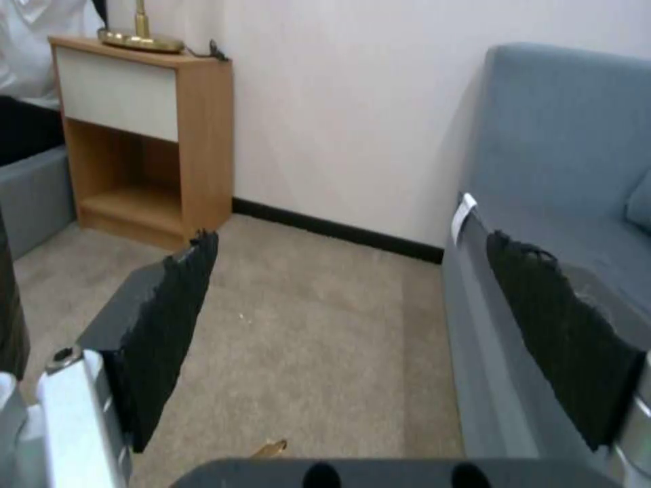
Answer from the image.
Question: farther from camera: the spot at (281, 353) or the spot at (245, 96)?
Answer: The spot at (245, 96).

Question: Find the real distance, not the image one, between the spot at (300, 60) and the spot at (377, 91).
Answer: 27.3 centimeters.

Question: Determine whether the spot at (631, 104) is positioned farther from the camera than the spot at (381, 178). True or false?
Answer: False.

